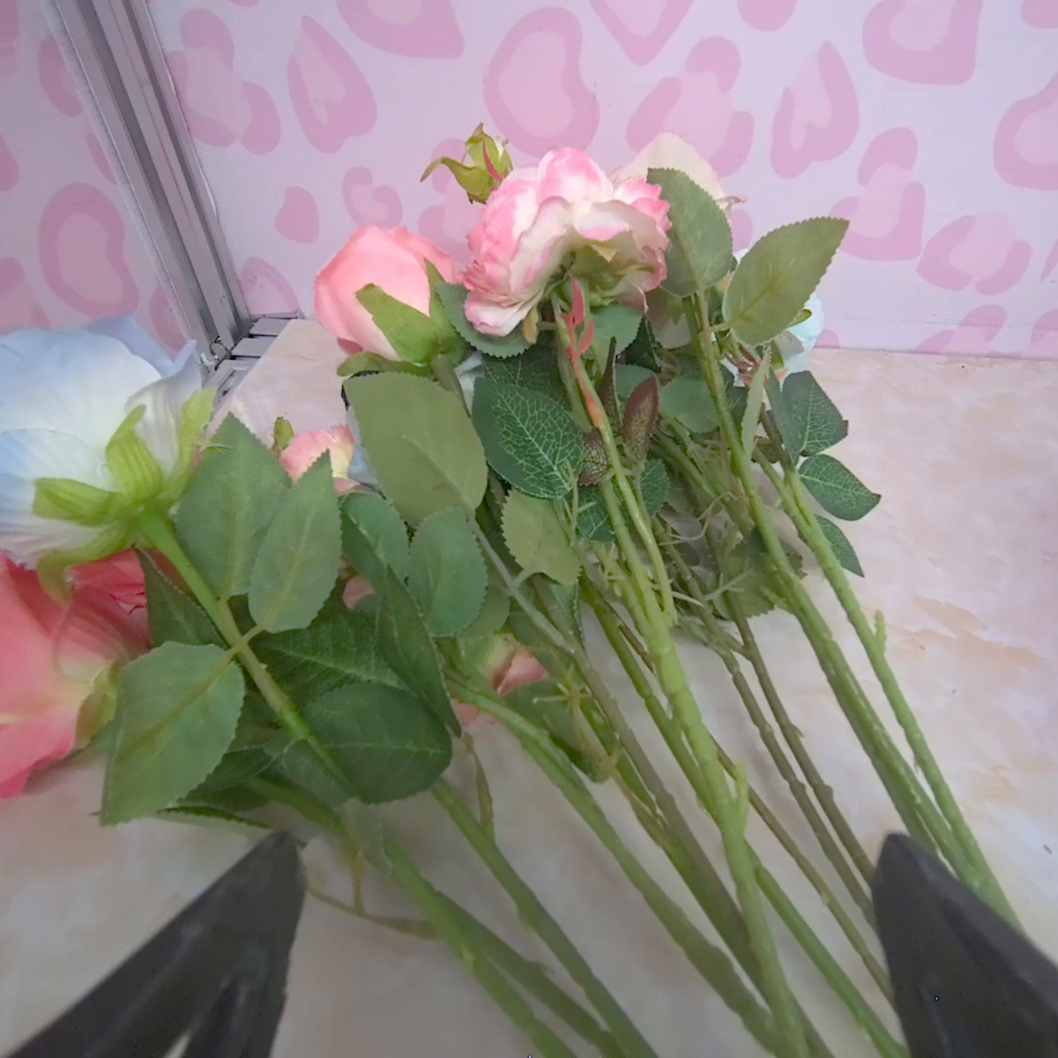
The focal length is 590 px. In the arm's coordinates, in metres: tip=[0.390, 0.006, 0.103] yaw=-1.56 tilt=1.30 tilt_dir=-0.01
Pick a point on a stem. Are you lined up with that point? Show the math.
Stem: pixel (530, 909)
Where the gripper would land if it went straight down: (570, 999)
Gap right in the image: about -0.011 m
Gap up in the image: about 0.018 m
Image right, in the arm's axes = (cos(yaw), sin(yaw)) = (cos(-1.56), sin(-1.56)) = (0.011, -1.000)
Image up, in the arm's axes = (-sin(yaw), cos(yaw)) = (1.000, 0.011)
Move = gap right * image right + gap up * image up = -0.011 * (0.011, -1.000) + 0.018 * (1.000, 0.011) = (0.018, 0.011) m
New position = tip + move = (0.390, 0.006) + (0.018, 0.011) = (0.408, 0.017) m
Length of the move = sqrt(0.018^2 + 0.011^2) = 0.021 m
Lined up (within 0.02 m)? 0.021 >= 0.02, so no
